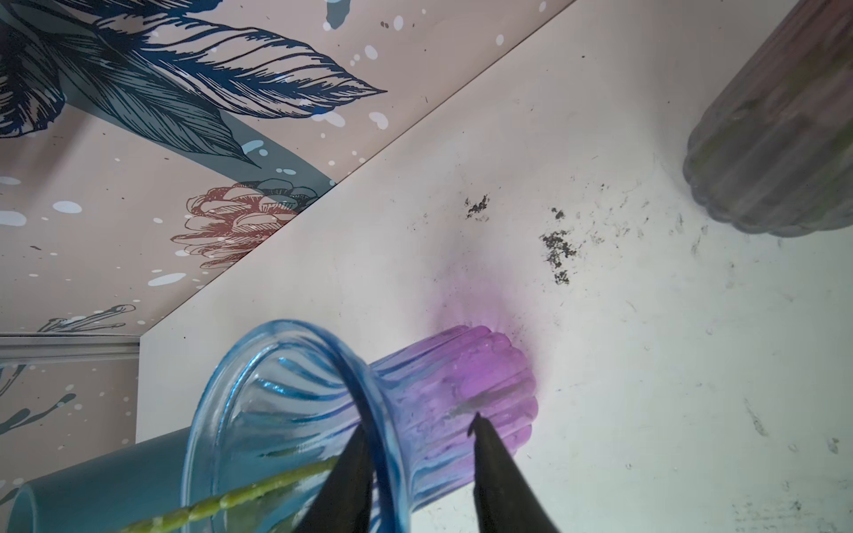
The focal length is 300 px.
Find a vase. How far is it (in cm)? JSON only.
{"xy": [768, 163], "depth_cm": 16.6}
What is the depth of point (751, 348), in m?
0.20
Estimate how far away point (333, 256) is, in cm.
41.1
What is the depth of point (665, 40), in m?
0.26
